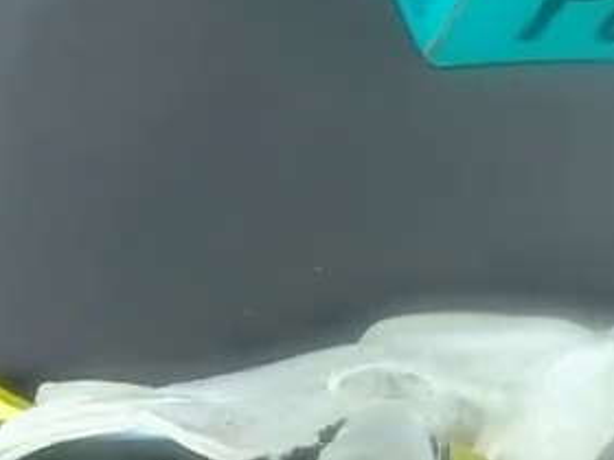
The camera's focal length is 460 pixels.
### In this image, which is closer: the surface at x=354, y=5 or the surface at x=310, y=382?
The surface at x=310, y=382

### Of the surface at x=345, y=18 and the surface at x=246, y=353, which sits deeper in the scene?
The surface at x=345, y=18

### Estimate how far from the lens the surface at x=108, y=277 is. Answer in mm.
Around 217 mm

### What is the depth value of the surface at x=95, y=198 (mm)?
Around 227 mm

